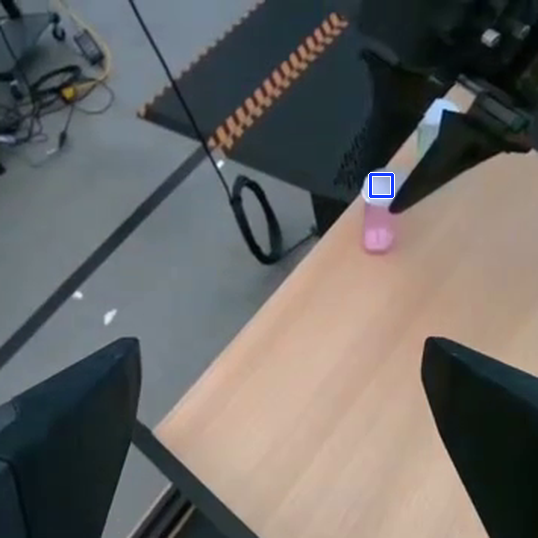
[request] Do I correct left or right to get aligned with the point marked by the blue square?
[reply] right
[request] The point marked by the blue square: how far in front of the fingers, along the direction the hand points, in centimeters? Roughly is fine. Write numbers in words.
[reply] twenty-one centimetres
